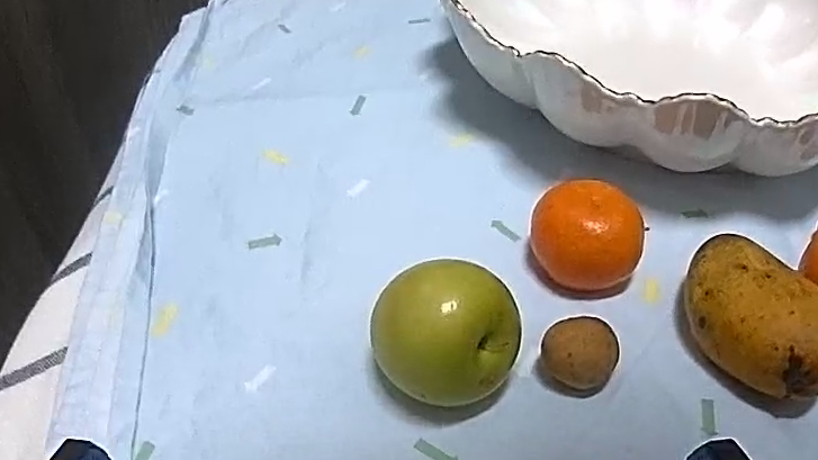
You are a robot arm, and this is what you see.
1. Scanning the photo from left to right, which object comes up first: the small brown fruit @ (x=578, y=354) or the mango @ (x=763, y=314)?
The small brown fruit.
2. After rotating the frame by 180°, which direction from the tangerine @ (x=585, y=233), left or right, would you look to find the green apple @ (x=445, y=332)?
Right.
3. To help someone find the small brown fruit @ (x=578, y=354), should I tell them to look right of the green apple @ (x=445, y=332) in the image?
Yes.
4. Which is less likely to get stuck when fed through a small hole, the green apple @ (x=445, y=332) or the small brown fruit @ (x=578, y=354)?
The small brown fruit.
